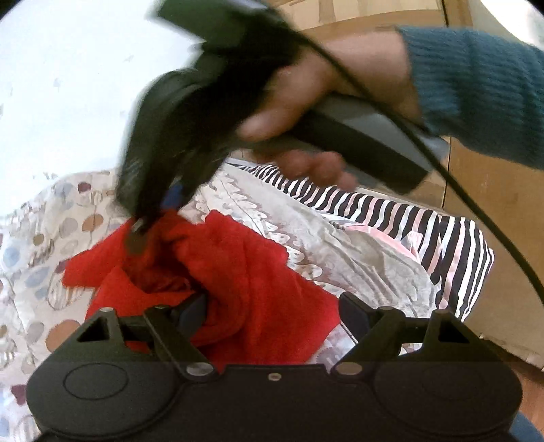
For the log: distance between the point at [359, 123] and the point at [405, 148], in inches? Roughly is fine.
1 inch
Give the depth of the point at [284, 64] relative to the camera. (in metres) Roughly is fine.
0.10 metres
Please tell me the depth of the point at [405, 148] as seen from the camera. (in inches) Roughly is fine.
4 inches
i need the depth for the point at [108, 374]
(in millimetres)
48 millimetres
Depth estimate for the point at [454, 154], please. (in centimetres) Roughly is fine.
55 centimetres
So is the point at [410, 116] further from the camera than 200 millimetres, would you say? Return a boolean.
False
